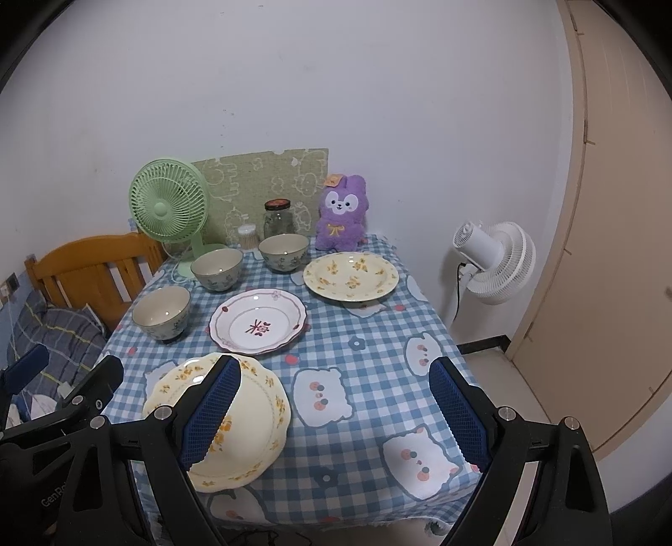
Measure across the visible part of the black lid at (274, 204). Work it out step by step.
Actual size ≈ 6.9 cm
Endpoints: (264, 206), (290, 203)
Apparent size = √((290 − 264)² + (206 − 203)²) = 26 px
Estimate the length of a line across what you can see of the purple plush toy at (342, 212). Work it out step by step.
Actual size ≈ 12.5 cm
Endpoints: (319, 209), (364, 216)
Apparent size = √((364 − 319)² + (216 − 209)²) = 46 px
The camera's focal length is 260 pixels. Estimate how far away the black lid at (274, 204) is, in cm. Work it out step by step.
Depth = focal length × actual size / apparent size = 260 × 6.9 / 26 = 69.0 cm
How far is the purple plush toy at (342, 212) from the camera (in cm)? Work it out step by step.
Depth = focal length × actual size / apparent size = 260 × 12.5 / 46 = 70.7 cm
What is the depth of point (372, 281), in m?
0.575
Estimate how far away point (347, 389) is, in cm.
35.5
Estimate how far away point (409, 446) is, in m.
0.275
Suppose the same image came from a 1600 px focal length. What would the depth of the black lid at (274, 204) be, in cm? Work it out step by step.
Depth = focal length × actual size / apparent size = 1600 × 6.9 / 26 = 424.6 cm
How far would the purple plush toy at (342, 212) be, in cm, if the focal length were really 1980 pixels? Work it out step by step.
Depth = focal length × actual size / apparent size = 1980 × 12.5 / 46 = 538.0 cm
